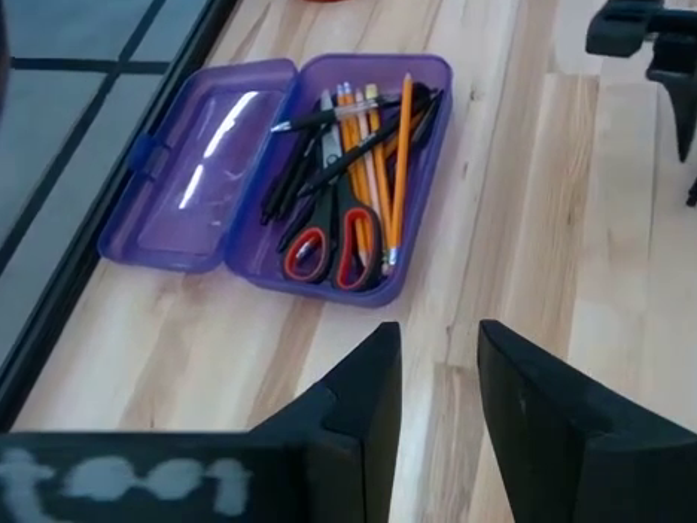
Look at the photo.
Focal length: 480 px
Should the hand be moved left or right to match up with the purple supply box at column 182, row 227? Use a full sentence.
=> The purple supply box at column 182, row 227 lies to the gripper's left.
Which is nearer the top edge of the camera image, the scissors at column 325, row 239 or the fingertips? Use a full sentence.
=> The scissors at column 325, row 239 is nearer the top of the camera image than the fingertips.
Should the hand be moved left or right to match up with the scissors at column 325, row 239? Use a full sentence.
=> The scissors at column 325, row 239 lies to the gripper's left.
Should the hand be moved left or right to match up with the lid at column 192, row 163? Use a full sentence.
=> The lid at column 192, row 163 lies to the gripper's left.
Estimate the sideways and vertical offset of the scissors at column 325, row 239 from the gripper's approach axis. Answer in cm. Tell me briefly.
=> You'd move 6.5cm left and 5.1cm down.
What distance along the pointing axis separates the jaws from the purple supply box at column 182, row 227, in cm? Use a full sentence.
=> The forward offset of the purple supply box at column 182, row 227 from the gripper's fingertips along the gripper's axis is 30.7cm.
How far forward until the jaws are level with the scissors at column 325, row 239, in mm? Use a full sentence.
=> Moving straight along its axis, the tool tip reaches the level of the scissors at column 325, row 239 after 240mm.
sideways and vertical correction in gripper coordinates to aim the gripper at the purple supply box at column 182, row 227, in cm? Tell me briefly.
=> The gripper should go 20.1cm left and 6.1cm down.
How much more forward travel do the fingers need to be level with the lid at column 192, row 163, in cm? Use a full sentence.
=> Looking down the gripper's axis, the fingertips are behind the lid at column 192, row 163 by 36.1cm.
